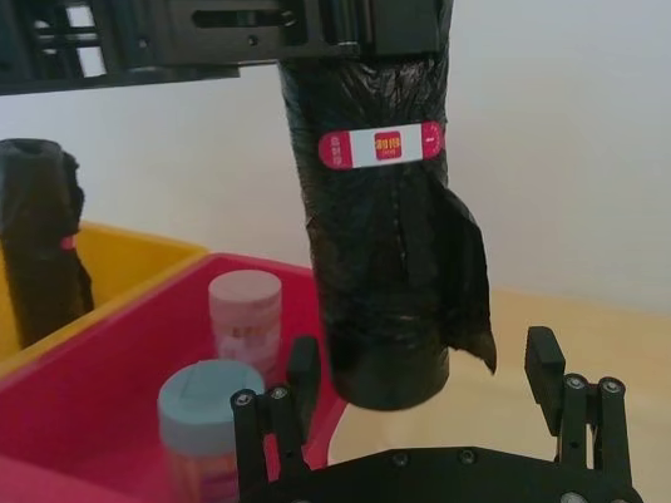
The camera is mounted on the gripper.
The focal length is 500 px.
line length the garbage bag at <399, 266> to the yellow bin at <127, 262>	39.4 centimetres
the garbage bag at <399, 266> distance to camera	14.5 centimetres
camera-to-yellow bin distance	44.9 centimetres
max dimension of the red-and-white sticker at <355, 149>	3.5 centimetres
